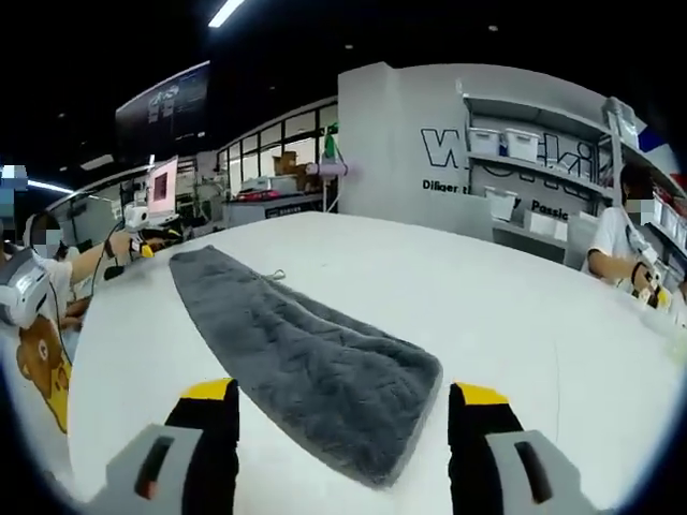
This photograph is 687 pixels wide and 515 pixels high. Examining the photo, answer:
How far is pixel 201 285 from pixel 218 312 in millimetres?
133

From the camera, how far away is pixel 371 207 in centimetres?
279.6

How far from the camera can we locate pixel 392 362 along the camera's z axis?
0.741ft

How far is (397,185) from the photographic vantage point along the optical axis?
2532 millimetres

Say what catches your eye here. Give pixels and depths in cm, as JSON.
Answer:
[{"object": "monitor", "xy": [163, 185], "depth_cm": 67.9}, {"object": "towel", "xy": [295, 366], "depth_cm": 22.1}, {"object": "counter", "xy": [515, 310], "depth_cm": 33.2}]

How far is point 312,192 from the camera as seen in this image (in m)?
2.842

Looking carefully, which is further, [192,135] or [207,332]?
[192,135]

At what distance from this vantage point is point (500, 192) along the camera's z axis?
153.1cm

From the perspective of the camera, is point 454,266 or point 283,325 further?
point 454,266

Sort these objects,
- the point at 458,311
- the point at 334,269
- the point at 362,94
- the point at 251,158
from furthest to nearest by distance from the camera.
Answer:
the point at 251,158
the point at 362,94
the point at 334,269
the point at 458,311

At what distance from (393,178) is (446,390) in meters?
2.710

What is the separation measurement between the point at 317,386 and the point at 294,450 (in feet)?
0.221

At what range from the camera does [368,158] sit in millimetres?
2563

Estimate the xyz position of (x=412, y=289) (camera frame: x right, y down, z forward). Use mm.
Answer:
(131, 24, 422)

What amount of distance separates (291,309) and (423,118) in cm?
271.3

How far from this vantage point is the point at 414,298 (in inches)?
15.25

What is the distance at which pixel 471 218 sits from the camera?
1.232 meters

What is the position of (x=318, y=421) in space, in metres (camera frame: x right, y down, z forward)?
(-0.022, 0.120, 0.159)
